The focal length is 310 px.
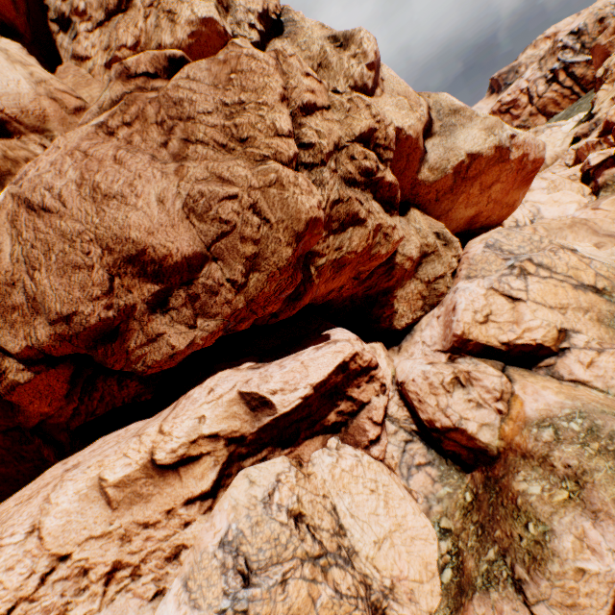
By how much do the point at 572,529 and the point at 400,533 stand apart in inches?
207

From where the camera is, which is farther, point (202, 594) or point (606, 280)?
point (606, 280)

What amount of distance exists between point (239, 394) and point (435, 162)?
12782 mm

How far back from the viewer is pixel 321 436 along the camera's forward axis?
38.6 ft

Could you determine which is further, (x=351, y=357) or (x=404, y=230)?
(x=404, y=230)

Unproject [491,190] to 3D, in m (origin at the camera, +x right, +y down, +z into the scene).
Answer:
(8.83, -5.60, 14.76)

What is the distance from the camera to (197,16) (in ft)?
38.8

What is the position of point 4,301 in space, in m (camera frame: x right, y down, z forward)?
(-8.00, -0.16, 8.11)

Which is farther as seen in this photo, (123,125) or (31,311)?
(123,125)

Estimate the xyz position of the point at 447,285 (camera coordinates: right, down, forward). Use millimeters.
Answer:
(6710, -1038, 14758)

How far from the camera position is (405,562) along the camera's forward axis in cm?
1034

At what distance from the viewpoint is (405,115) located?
40.5 feet

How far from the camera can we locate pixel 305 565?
27.9ft

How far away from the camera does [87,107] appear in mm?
11906

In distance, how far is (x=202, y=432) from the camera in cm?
892

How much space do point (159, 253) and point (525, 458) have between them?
40.6ft

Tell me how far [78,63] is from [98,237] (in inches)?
427

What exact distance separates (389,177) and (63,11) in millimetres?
15031

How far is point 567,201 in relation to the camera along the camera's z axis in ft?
64.2

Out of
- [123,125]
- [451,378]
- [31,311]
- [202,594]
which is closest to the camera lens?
[202,594]

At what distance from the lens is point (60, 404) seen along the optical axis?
10766mm

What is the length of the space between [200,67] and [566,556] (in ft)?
54.1

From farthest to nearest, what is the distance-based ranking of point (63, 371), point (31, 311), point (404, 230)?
point (404, 230), point (63, 371), point (31, 311)
